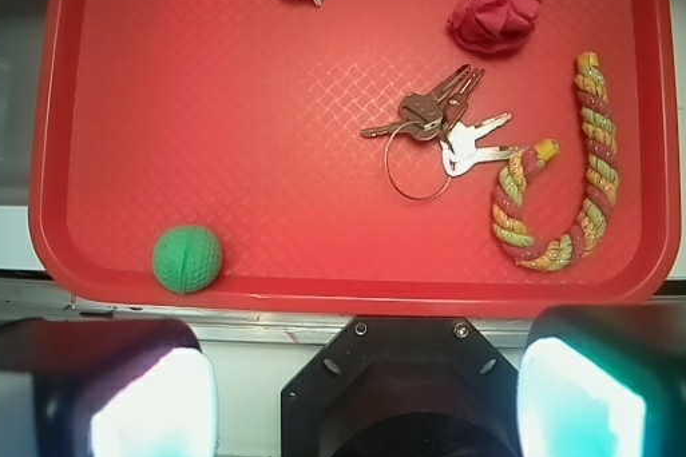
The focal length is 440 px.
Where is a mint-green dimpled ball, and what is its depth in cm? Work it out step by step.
Pixel: (187, 258)
Edge pixels: (153, 260), (222, 260)
Apparent size = 222 - 153 = 69 px
Physical size ≈ 3.7 cm
Depth = focal length × physical size / apparent size = 440 × 3.7 / 69 = 23.6 cm
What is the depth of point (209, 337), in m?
0.27
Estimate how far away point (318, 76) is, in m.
0.28
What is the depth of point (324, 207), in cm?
26.8
